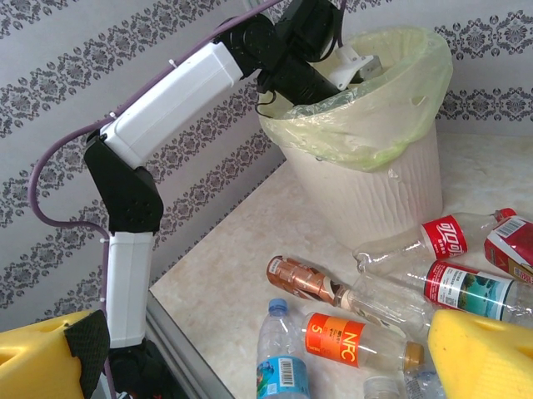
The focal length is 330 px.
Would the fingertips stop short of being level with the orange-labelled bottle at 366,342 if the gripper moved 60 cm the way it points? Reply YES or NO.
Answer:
NO
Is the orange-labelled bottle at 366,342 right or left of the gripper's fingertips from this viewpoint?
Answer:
right
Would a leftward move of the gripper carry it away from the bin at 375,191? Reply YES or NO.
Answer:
YES
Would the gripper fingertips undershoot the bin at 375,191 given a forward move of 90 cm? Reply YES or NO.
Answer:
NO
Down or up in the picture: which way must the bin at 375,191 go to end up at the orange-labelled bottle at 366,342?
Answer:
down
